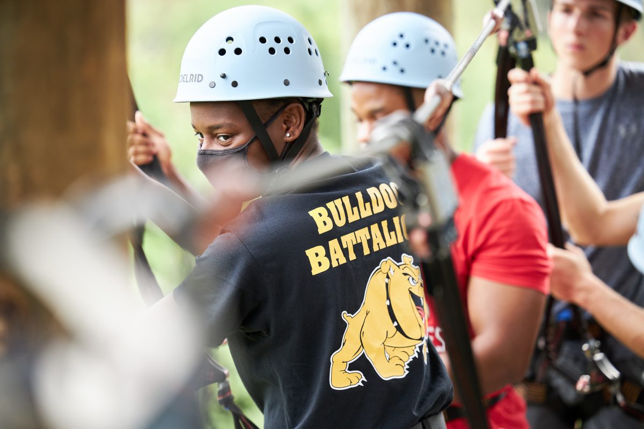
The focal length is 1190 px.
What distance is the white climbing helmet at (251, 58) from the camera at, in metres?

2.04 metres

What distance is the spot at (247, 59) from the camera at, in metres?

2.04 metres

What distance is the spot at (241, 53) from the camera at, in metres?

2.04 metres

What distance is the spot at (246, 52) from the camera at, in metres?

2.04 metres

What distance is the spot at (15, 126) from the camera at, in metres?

1.49 metres

